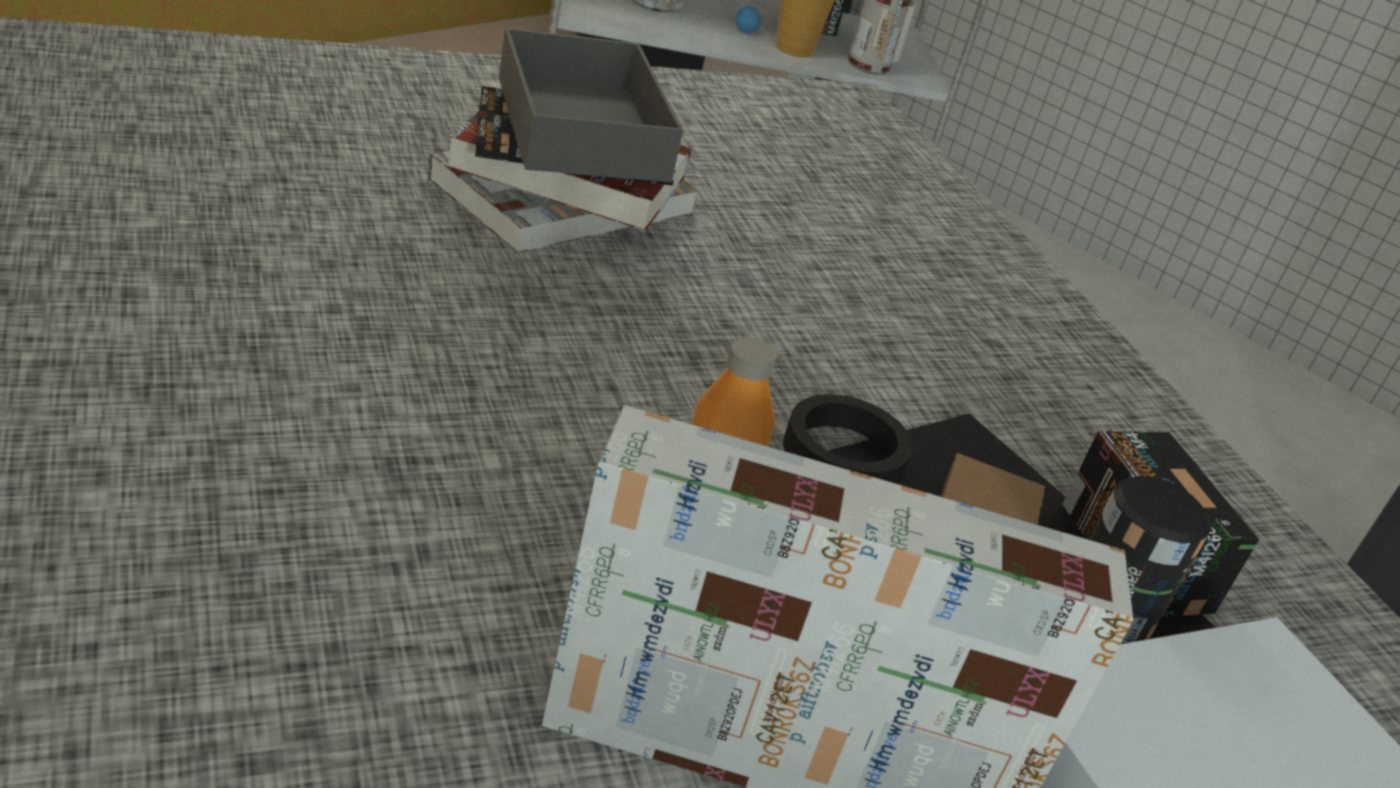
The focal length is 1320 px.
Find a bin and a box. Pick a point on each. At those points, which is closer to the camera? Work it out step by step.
Bin: at (590, 94), depth ≈ 134.7 cm
Box: at (823, 622), depth ≈ 68.9 cm
Compare the depths: 68.9 < 134.7
Answer: box
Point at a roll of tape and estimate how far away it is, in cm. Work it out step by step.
Pixel: (855, 421)
Opposite edges: (790, 416), (911, 451)
Size in the image = √((911 - 790)² + (451 - 416)²) = 126 px
Real size ≈ 9.9 cm
Depth = focal length × real size / size in the image = 1320 × 9.9 / 126 = 103.7 cm
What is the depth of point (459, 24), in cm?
366.3
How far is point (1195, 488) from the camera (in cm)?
98.7
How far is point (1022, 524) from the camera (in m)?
0.694
